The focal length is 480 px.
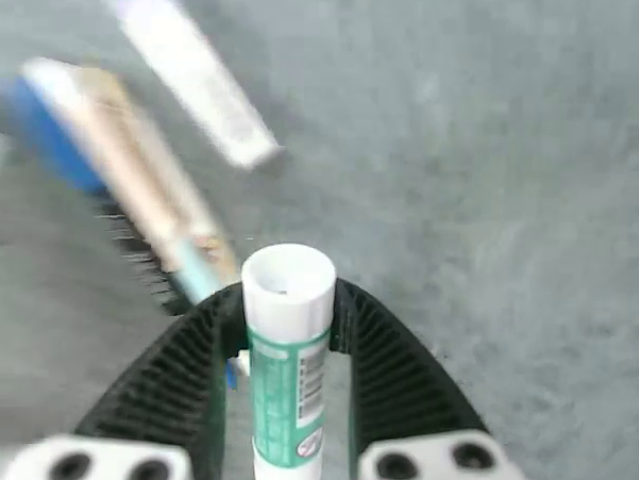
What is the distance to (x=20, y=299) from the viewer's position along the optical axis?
0.666ft

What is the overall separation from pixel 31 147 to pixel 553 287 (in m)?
0.203

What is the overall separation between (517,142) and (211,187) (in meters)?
0.110

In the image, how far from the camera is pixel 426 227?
18.2 cm

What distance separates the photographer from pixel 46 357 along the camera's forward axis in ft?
0.700

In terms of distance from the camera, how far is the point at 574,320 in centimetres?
19.5

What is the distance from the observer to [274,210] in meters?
0.182

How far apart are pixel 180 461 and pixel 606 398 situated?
0.658 feet

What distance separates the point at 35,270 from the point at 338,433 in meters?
0.147

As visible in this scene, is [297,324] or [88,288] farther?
[88,288]

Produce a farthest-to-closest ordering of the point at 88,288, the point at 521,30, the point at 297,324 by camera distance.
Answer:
the point at 88,288
the point at 521,30
the point at 297,324

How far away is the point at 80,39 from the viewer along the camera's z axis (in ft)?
0.526

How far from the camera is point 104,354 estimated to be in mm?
211

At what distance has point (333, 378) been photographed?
0.686 feet

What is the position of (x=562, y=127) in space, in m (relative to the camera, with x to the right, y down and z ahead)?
(0.083, -0.038, 0.165)

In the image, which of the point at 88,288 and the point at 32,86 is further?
the point at 88,288

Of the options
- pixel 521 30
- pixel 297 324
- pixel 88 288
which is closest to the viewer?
pixel 297 324

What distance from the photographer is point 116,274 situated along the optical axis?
0.644 feet

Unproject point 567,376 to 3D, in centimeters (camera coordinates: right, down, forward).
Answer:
(10.4, 5.7, 20.5)

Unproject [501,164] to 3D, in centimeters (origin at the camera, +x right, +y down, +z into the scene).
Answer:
(6.4, -2.7, 17.1)

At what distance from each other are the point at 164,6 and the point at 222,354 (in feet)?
0.374

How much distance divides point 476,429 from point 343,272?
111 millimetres

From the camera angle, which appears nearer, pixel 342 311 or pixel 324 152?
pixel 342 311
